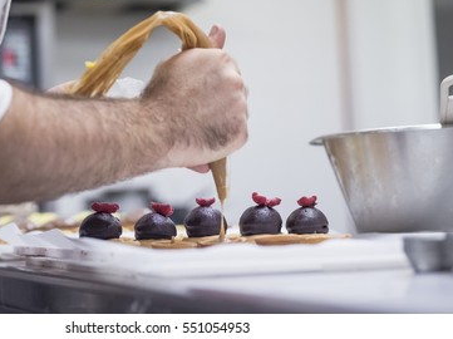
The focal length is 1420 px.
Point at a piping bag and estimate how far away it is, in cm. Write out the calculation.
Position in the image: (128, 52)
Endpoints: (123, 34), (223, 235)
Size in pixels = sqrt((223 - 123)^2 + (235 - 34)^2) = 225 px
Physical size: about 19.4 cm
Distance from the camera = focal length * physical size / size in pixels = 1420 * 19.4 / 225 = 122.4 cm
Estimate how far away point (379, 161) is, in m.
1.228
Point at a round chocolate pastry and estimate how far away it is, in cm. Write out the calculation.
Position in the image: (261, 216)
Endpoints: (241, 234), (280, 199)
Size in pixels = sqrt((280 - 241)^2 + (234 - 199)^2) = 52 px
Physical size: about 4.8 cm
Distance from the camera = focal length * physical size / size in pixels = 1420 * 4.8 / 52 = 131.1 cm
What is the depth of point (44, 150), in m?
1.107
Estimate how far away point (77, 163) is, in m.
1.131
